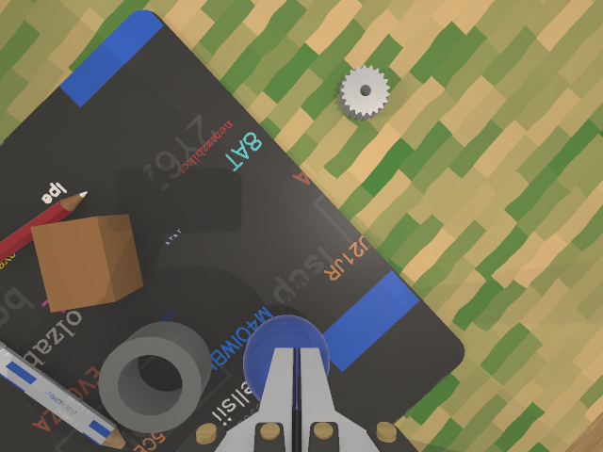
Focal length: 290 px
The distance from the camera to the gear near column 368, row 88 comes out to 15 cm.
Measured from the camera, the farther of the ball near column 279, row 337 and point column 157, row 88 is point column 157, row 88.
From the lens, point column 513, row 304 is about 17 cm away.
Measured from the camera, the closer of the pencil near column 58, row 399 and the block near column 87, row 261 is the block.
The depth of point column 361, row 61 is 16 cm.
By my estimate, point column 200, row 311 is 16 cm from the camera.
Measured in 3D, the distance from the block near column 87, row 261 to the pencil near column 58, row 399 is 9 cm.
